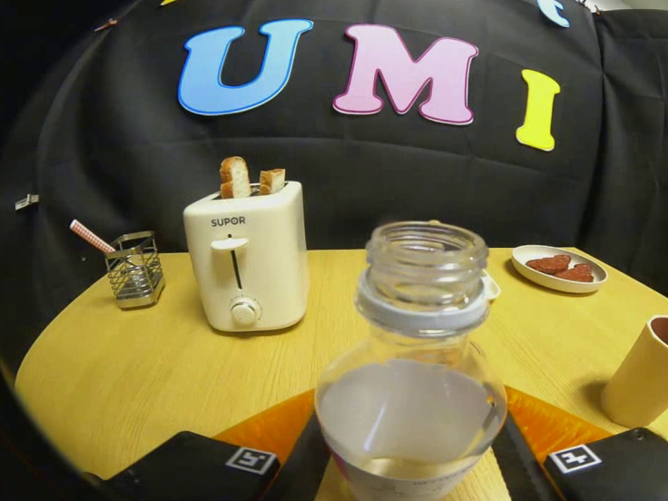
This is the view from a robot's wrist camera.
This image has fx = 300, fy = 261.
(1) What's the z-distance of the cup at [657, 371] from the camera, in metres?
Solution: 0.09 metres
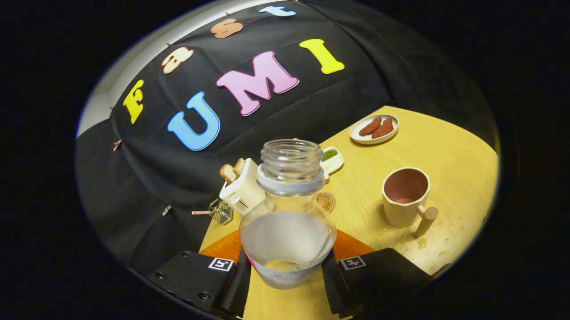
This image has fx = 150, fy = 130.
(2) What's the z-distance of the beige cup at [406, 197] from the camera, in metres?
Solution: 0.21 metres
